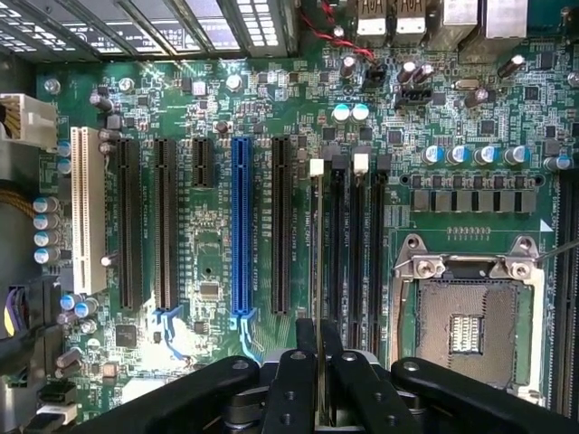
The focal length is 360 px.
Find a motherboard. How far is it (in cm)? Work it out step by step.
Position in the image: (274, 192)
Endpoints: (61, 235), (558, 219)
Span in pixels = √((558 − 61)² + (235 − 219)²) = 497 px
True span ≈ 26.2 cm
Distance from the camera = focal length × true span ÷ span in pixels = 360 × 26.2 ÷ 497 = 19.0 cm
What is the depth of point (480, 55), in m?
0.168
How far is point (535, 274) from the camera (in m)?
0.178
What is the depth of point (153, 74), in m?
0.189
